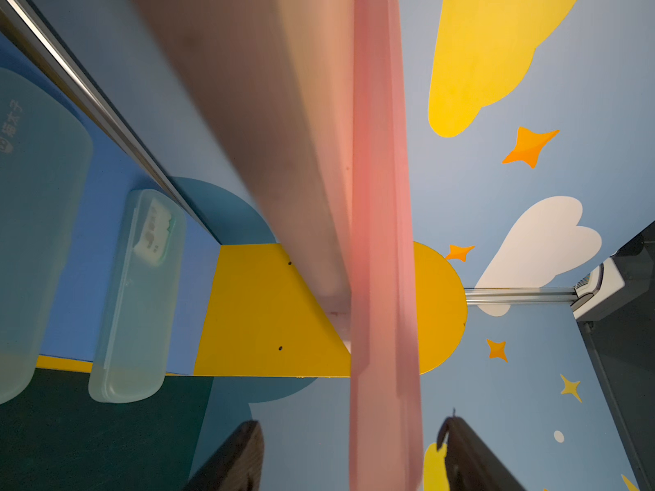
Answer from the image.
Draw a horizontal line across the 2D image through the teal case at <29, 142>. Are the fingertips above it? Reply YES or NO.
NO
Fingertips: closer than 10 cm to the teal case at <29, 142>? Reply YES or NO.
NO
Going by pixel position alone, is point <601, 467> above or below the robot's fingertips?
below
